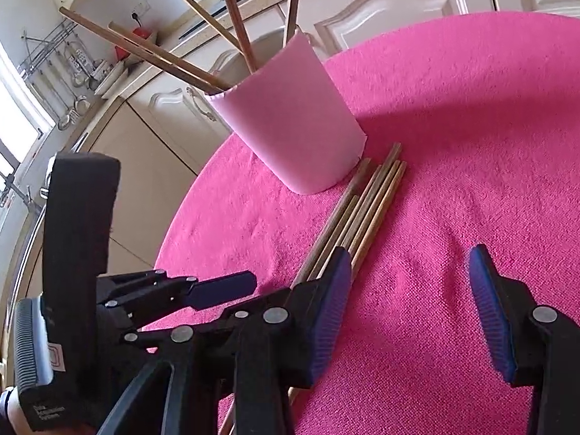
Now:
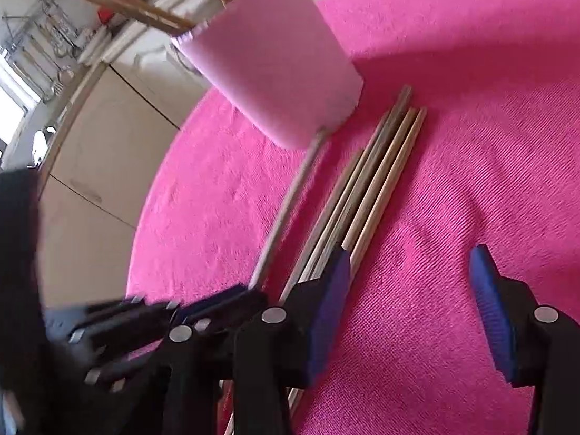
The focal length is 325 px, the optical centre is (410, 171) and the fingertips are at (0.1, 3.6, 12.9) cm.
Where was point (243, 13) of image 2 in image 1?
[266, 78]
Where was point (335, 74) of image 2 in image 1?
[342, 130]
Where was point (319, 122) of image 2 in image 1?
[328, 171]
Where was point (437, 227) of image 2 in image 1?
[423, 258]
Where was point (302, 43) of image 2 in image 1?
[315, 104]
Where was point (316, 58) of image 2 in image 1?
[326, 117]
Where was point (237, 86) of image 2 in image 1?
[259, 139]
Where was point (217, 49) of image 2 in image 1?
[244, 107]
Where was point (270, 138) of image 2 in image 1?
[285, 184]
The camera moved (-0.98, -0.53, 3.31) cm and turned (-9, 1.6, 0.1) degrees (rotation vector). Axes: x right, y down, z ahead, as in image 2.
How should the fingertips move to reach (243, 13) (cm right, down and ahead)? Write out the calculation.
Match in image 1: (266, 78)
Lens distortion: too large to triangulate
Estimated depth ≈ 12.5 cm
Right of the camera ≈ -7.8 cm
Down from the camera ≈ -7.5 cm
From the fingertips = (right, down, depth) − fingertips = (-7.8, -7.5, 12.5) − (0.1, 3.6, 12.9) = (-7.9, -11.1, -0.4) cm
Between the fingers? no
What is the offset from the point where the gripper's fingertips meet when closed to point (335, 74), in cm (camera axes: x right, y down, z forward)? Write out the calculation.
Match in image 1: (342, 130)
Lens distortion: small
With the camera's turn undone = (342, 130) rotated by (9, -1.6, -0.1) degrees = (330, 76)
Shift in x = 330 − 335 = -5 px, too small to triangulate
Estimated depth ≈ 18.5 cm
Right of the camera ≈ -4.5 cm
Down from the camera ≈ -5.8 cm
From the fingertips = (right, down, depth) − fingertips = (-4.5, -5.8, 18.5) − (0.1, 3.6, 12.9) = (-4.6, -9.4, 5.6) cm
Between the fingers? no
